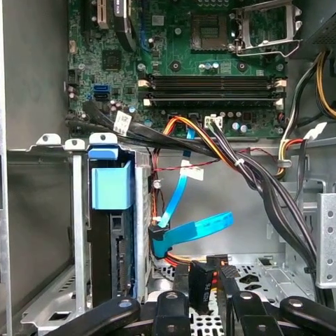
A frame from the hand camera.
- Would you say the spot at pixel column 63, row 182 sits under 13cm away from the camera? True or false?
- false
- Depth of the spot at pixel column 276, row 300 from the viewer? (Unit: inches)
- Depth: 9.2in.
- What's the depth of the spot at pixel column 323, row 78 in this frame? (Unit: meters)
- I'd estimate 0.314m.
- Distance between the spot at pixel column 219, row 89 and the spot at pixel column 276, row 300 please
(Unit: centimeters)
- Close to 21.7cm.
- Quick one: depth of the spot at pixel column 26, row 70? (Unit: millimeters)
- Close to 235mm.
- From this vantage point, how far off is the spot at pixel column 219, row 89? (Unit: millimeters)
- The depth is 304mm.
